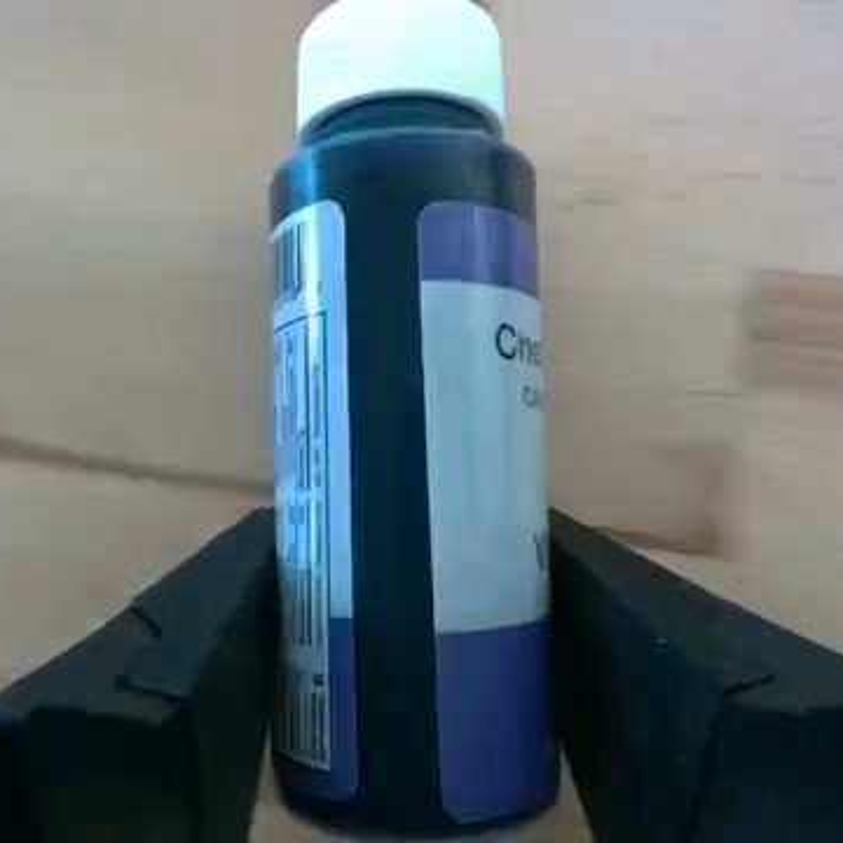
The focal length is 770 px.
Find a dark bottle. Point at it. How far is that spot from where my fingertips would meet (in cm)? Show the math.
Where the fingertips would meet: pixel (417, 544), depth ≈ 10.9 cm
Dark bottle: pixel (413, 741), depth ≈ 7.3 cm
Forward = object depth - fingertip depth = 7.3 - 10.9 = -3.6 cm
Right of the fingertips ≈ -0.4 cm
Down from the fingertips ≈ 1.3 cm
Distance = √(forward² + right² + down²) = √((-3.6)² + (-0.4)² + 1.3²) = 3.8 cm
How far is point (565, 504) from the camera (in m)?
0.113
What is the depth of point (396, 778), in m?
0.073
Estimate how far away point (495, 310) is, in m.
0.078
